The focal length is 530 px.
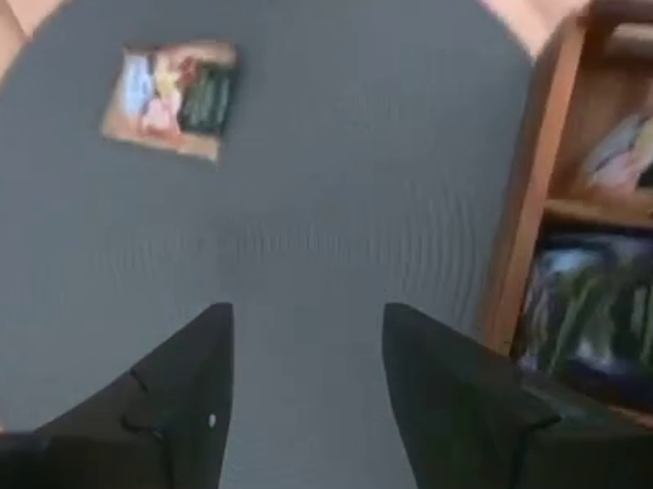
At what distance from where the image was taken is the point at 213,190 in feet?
0.986

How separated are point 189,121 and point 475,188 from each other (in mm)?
162

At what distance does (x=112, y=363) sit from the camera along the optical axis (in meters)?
0.305

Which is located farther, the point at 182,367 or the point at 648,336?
the point at 648,336

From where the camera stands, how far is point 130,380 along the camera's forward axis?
0.223 feet

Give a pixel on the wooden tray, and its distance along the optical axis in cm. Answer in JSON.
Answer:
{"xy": [531, 216], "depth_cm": 23.1}

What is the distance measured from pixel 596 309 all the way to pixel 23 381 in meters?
0.312

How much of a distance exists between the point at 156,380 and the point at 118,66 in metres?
0.294

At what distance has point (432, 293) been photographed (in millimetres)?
282

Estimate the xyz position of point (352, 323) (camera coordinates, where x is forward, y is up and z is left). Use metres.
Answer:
(0.288, -0.042, -0.013)

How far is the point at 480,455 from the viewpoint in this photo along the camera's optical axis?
2.89 inches

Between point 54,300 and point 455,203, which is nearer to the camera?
point 455,203

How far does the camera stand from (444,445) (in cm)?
8.3

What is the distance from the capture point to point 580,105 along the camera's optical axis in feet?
0.873

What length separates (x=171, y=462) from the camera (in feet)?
0.184

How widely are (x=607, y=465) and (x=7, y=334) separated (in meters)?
0.350

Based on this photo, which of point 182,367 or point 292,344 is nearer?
point 182,367

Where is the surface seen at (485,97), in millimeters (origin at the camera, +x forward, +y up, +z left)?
(283, 76, -81)
